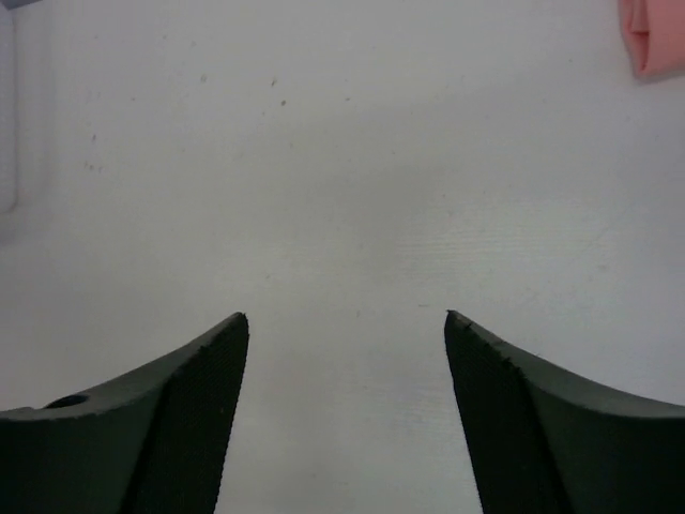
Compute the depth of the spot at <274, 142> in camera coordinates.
It's 43.9 centimeters away.
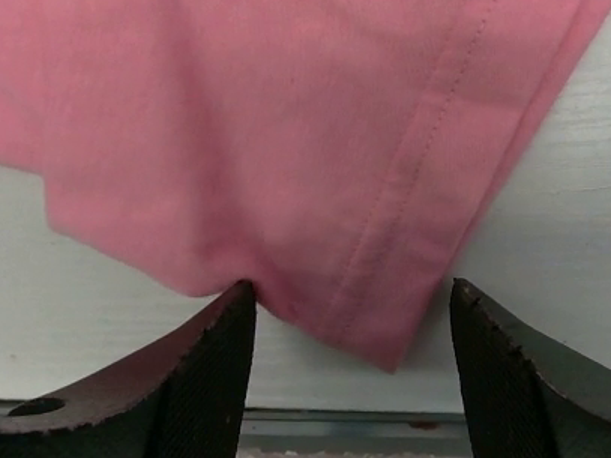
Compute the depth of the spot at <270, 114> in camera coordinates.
It's 14.2 centimeters away.
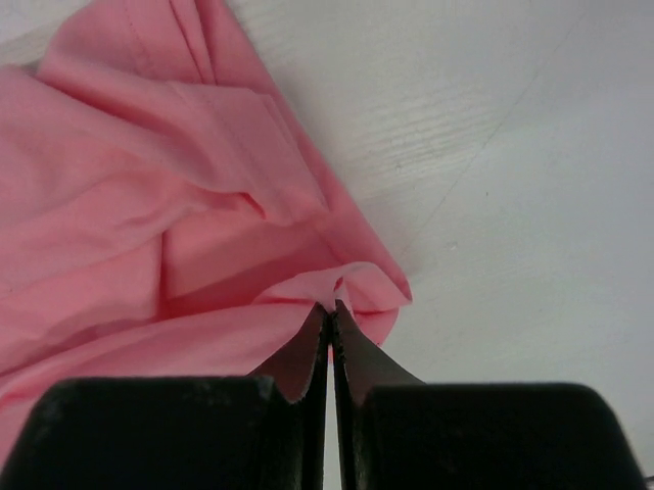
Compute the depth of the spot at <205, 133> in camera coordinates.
It's 15.9 centimeters away.
